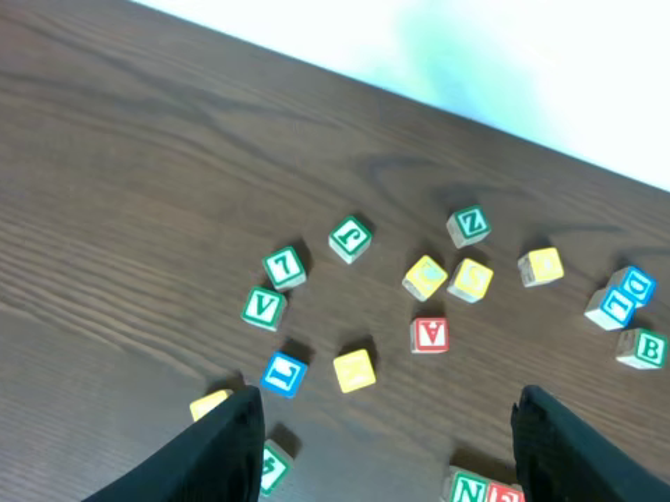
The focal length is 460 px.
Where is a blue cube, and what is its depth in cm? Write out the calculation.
Position in the image: (285, 374)
Edges: (266, 367), (300, 383)
Apparent size = sqrt((300 - 266)^2 + (383 - 367)^2) = 38 px
True size: about 3.2 cm
Depth = focal length * true size / apparent size = 460 * 3.2 / 38 = 38.7 cm
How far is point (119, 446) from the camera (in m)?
0.384
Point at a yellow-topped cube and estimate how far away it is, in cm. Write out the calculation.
Position in the image: (352, 364)
Edges: (336, 376), (371, 365)
Apparent size = sqrt((371 - 336)^2 + (376 - 365)^2) = 37 px
True size: about 3.1 cm
Depth = focal length * true size / apparent size = 460 * 3.1 / 37 = 38.5 cm
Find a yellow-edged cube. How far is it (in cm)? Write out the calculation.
Position in the image: (427, 276)
Edges: (410, 292), (438, 265)
Apparent size = sqrt((438 - 410)^2 + (292 - 265)^2) = 39 px
True size: about 3.7 cm
Depth = focal length * true size / apparent size = 460 * 3.7 / 39 = 43.6 cm
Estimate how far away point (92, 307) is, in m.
0.414
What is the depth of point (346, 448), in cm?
40.3
